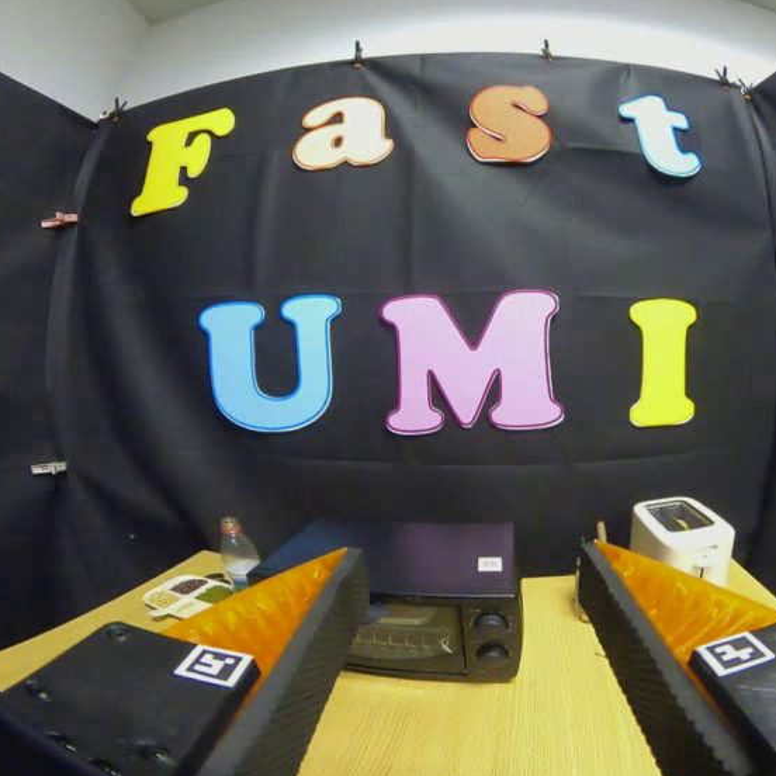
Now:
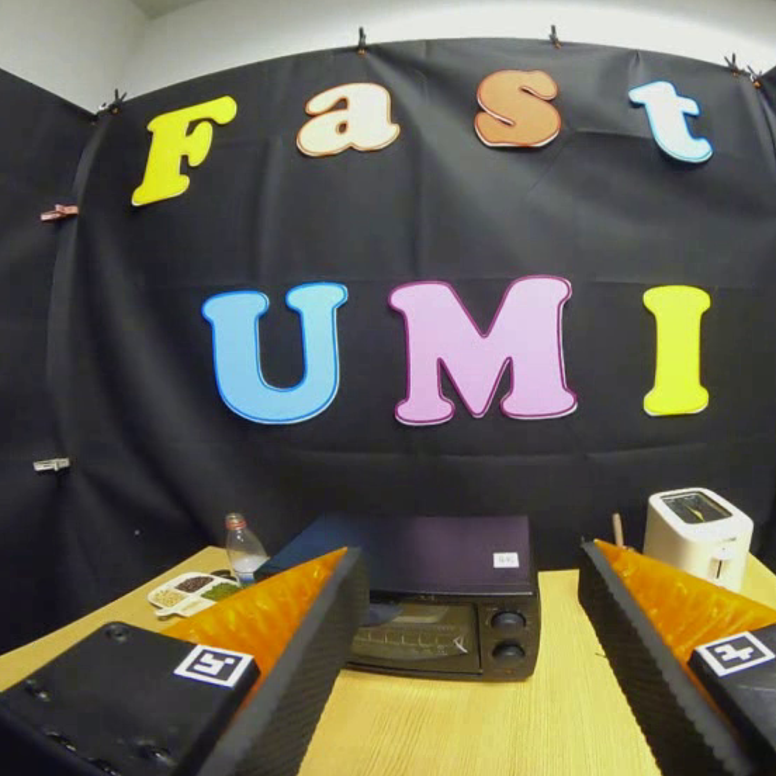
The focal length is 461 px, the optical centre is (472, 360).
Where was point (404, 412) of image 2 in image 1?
[394, 422]
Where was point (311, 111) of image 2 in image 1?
[307, 125]
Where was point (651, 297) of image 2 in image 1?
[638, 310]
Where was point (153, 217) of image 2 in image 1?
[152, 227]
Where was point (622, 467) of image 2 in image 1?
[607, 477]
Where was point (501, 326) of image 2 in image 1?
[490, 339]
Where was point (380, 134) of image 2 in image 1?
[374, 149]
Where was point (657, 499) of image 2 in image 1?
[641, 508]
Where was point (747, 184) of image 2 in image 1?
[735, 198]
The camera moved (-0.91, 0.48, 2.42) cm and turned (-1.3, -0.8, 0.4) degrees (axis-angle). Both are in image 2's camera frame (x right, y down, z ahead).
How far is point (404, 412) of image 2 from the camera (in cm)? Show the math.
Match in image 1: (394, 422)
Lens distortion: too large to triangulate
Depth ≈ 87.0 cm
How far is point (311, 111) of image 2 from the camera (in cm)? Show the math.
Match in image 1: (307, 125)
Lens distortion: too large to triangulate
Depth ≈ 91.2 cm
